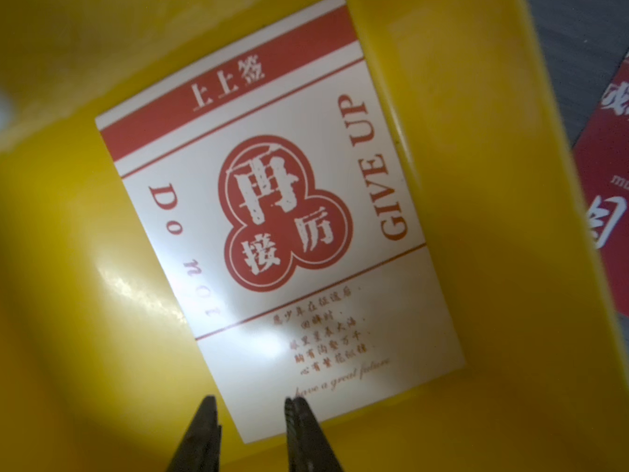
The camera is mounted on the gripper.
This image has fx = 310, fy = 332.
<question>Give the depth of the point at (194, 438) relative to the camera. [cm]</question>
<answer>Maybe 7.2cm.</answer>
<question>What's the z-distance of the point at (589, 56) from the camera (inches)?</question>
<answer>About 7.8in.</answer>
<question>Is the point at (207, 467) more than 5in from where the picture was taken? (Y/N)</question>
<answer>N</answer>
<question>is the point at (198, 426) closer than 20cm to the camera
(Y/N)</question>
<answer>Y</answer>
